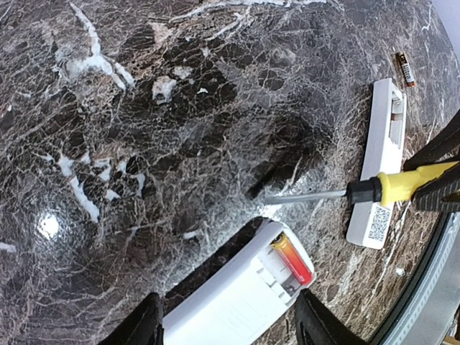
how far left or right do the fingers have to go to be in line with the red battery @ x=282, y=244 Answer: Right by 3.2 centimetres.
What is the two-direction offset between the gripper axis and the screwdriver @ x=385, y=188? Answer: Right by 8.1 centimetres, then up by 3.5 centimetres.
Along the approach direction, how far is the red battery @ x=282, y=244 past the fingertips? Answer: 4.8 centimetres.
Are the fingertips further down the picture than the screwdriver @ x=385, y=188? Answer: Yes.
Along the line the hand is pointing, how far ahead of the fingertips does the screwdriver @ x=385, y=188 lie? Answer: 3.4 centimetres.
